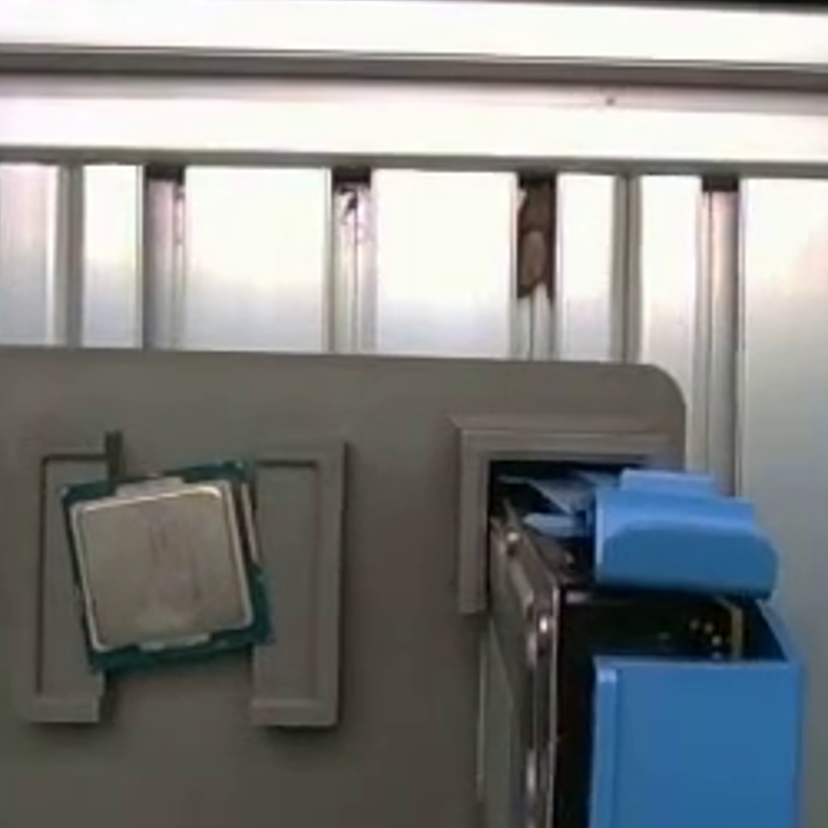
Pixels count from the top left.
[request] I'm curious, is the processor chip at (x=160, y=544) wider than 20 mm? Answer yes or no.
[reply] yes
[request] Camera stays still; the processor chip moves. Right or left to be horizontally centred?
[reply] right
